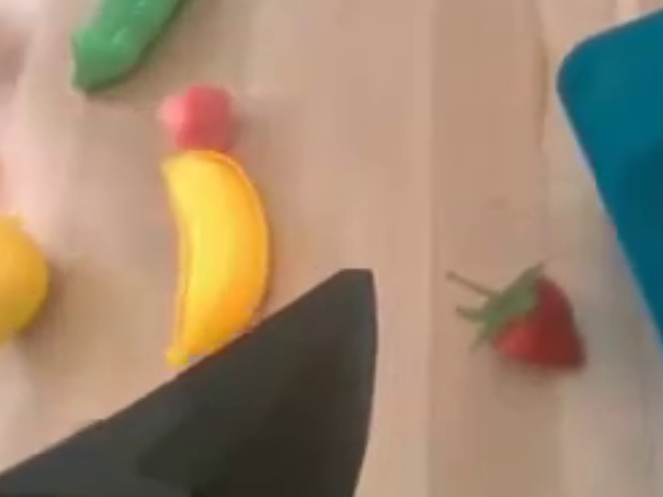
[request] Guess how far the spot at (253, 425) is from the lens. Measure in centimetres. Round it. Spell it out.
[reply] seven centimetres
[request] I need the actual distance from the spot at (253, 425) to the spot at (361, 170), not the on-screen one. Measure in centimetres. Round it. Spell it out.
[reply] thirty-two centimetres
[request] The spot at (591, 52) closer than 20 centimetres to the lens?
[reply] no
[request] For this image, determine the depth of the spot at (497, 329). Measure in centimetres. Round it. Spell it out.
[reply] thirty-one centimetres
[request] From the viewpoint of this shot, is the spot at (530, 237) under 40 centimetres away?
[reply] yes
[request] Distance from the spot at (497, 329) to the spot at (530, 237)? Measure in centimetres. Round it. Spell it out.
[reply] five centimetres
